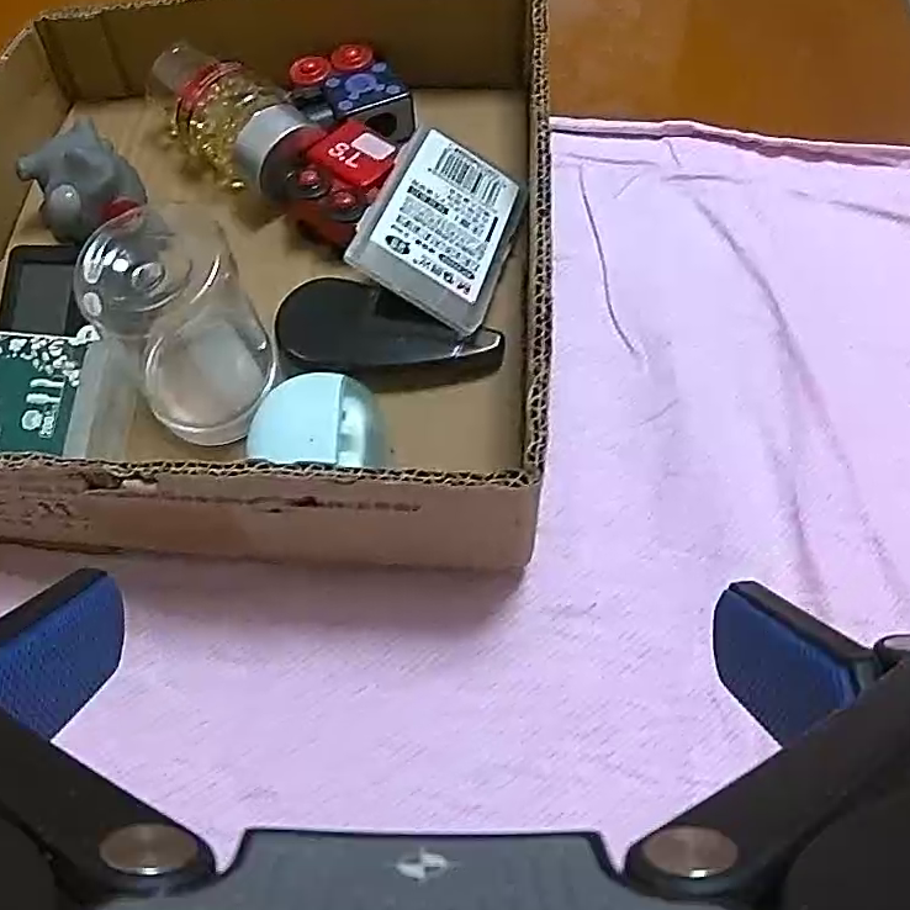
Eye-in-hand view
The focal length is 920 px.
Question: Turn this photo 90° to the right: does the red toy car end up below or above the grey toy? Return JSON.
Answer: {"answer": "below"}

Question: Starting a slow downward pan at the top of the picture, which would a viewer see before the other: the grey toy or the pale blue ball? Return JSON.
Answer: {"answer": "the grey toy"}

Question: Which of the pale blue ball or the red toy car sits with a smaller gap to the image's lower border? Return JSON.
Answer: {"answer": "the pale blue ball"}

